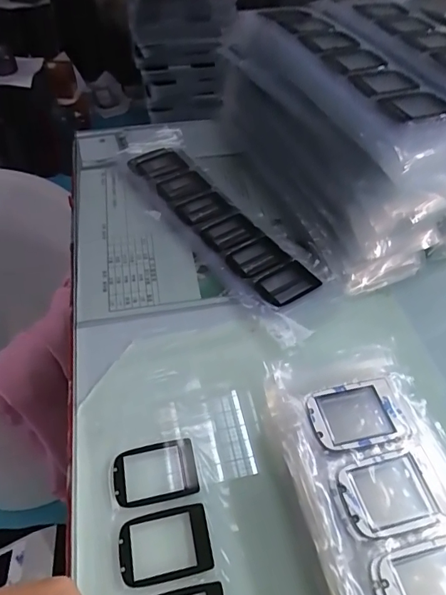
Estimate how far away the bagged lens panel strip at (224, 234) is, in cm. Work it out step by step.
Edge pixels: (128, 164), (301, 327)
Physical size ≈ 23.0 cm
Apparent size = sqrt((301 - 128)^2 + (327 - 164)^2) = 238 px
Focal length ≈ 440 px
Depth = focal length * physical size / apparent size = 440 * 23.0 / 238 = 42.5 cm
